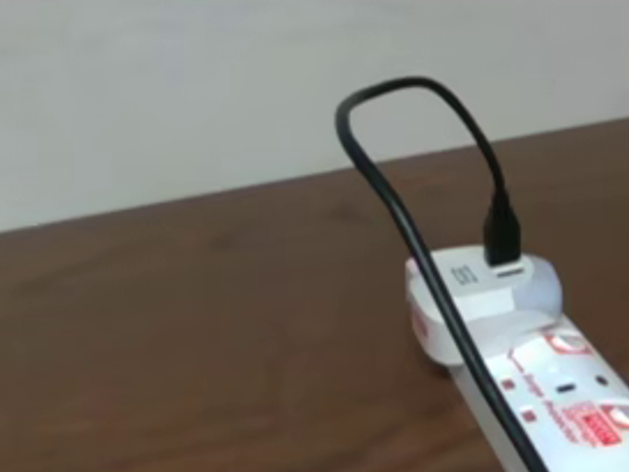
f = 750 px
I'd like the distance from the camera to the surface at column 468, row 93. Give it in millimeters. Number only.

625

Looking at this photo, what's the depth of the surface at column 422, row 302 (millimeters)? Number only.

350

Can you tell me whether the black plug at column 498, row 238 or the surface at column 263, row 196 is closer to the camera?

black plug at column 498, row 238

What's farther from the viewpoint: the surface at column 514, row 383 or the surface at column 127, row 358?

surface at column 127, row 358

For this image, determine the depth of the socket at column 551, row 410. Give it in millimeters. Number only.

312

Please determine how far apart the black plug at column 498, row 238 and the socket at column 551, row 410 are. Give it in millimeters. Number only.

87

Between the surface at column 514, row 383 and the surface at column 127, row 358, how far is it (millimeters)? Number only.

220

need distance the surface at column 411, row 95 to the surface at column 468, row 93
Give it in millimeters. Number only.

49

